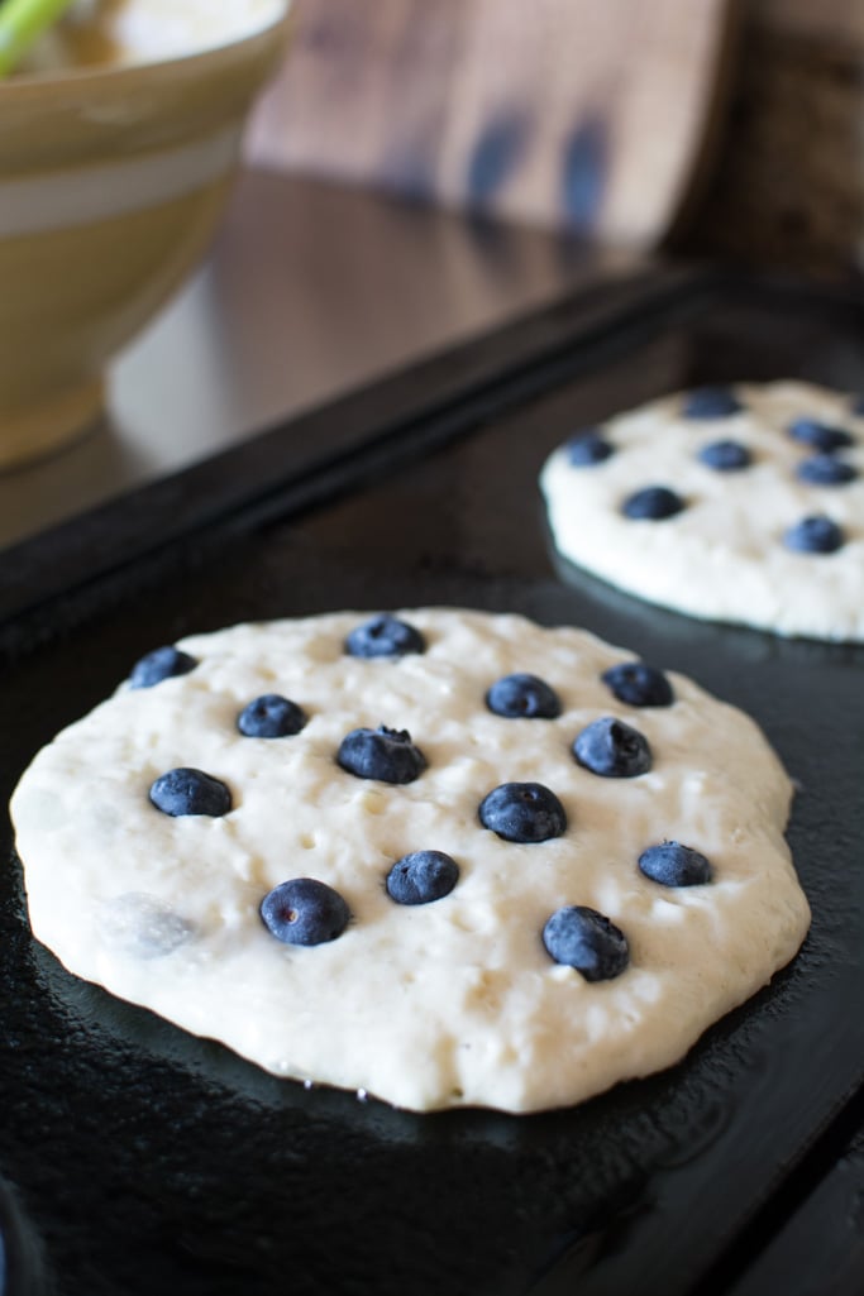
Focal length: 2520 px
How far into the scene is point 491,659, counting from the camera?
17.4 inches

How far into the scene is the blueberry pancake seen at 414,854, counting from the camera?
15.2 inches

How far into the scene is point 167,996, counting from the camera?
14.6 inches

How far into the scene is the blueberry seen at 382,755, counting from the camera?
16.0 inches

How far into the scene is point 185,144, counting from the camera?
19.2 inches

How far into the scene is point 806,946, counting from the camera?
15.4 inches

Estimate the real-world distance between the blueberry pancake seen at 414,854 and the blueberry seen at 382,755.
1.0 inches

